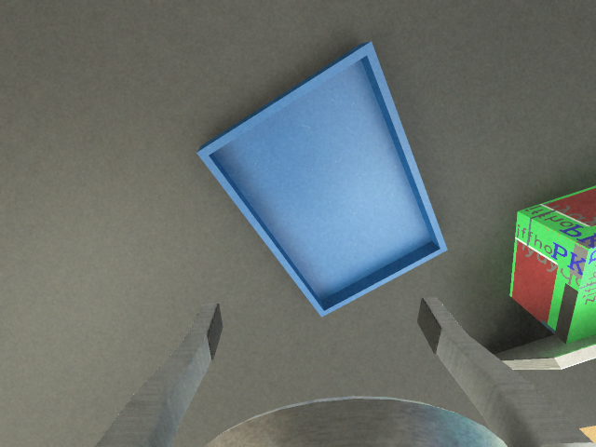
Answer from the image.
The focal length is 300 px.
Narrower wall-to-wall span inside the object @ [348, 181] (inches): 4 in
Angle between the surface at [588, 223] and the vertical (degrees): 0°
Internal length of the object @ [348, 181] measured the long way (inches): 5 in
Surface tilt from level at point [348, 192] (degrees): 0°
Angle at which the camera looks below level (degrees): 61°
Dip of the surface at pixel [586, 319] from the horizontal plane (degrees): 0°
